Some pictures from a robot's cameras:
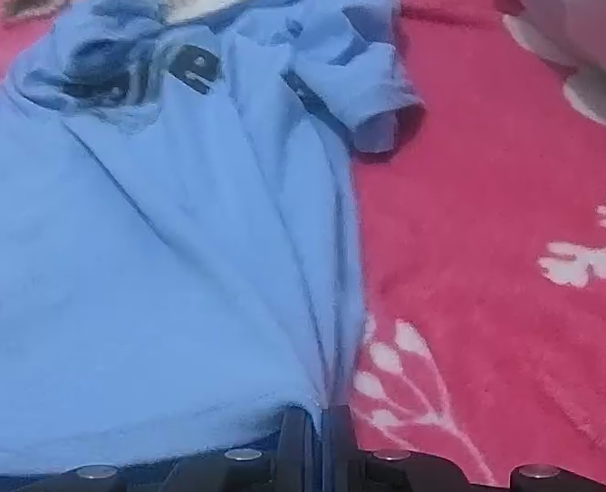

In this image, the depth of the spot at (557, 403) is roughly 9.3 inches.
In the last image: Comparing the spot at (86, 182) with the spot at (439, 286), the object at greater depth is the spot at (86, 182).
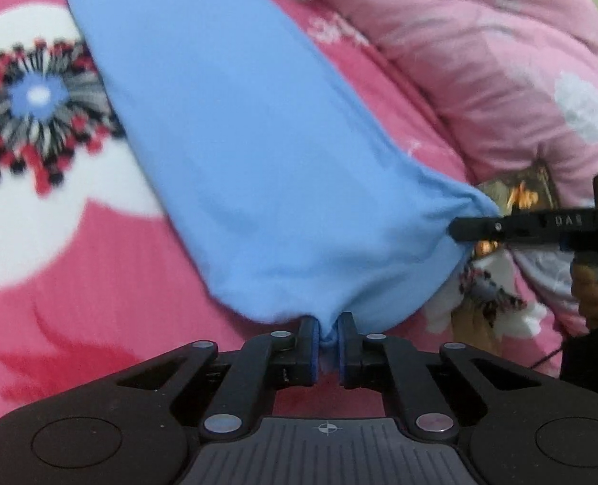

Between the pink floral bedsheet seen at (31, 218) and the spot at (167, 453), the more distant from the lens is the pink floral bedsheet seen at (31, 218).
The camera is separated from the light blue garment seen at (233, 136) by 8.9 inches.
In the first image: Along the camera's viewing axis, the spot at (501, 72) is 16.8 inches out.
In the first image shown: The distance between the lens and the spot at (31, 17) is 27.7 inches.
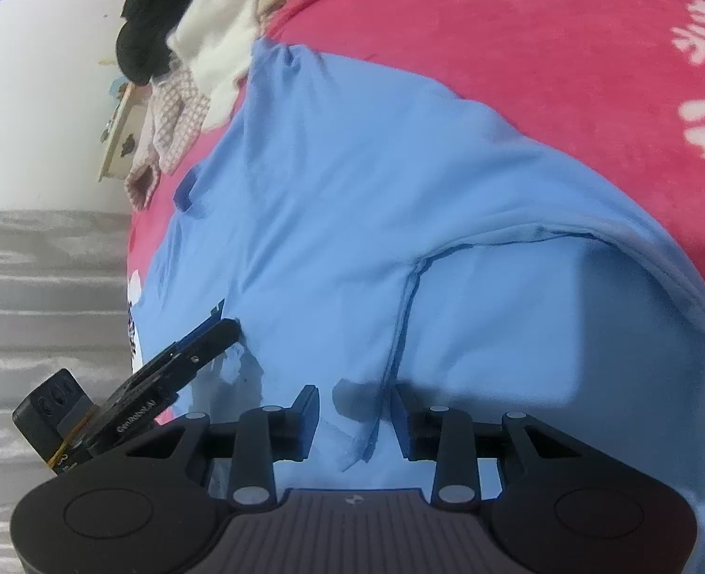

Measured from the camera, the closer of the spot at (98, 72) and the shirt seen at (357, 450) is the shirt seen at (357, 450).
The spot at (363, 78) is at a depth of 7.0 inches.
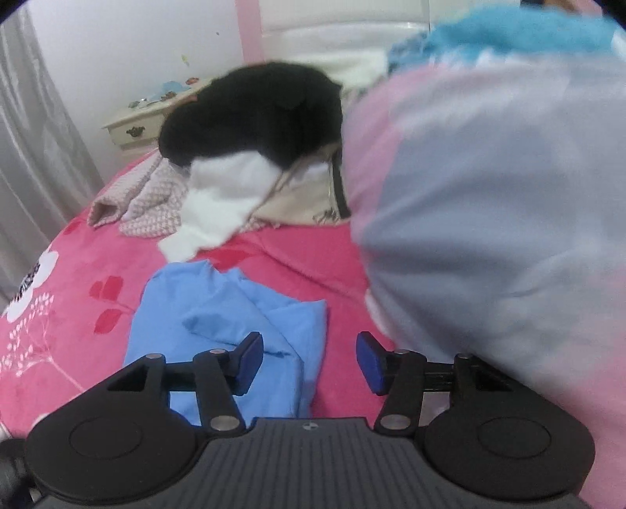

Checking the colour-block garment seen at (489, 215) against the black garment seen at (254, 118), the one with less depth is the colour-block garment.
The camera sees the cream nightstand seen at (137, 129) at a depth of 41.2 inches.
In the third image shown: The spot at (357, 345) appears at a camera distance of 6.7 inches.
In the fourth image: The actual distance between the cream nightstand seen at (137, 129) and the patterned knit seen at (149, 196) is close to 36.4 inches.
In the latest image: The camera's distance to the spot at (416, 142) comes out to 5.3 inches.
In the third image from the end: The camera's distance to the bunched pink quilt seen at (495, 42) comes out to 13.2 inches.
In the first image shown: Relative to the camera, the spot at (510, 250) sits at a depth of 11.9 inches.
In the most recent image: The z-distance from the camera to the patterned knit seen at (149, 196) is 18.0 inches.
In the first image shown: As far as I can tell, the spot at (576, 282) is 10.9 inches from the camera.
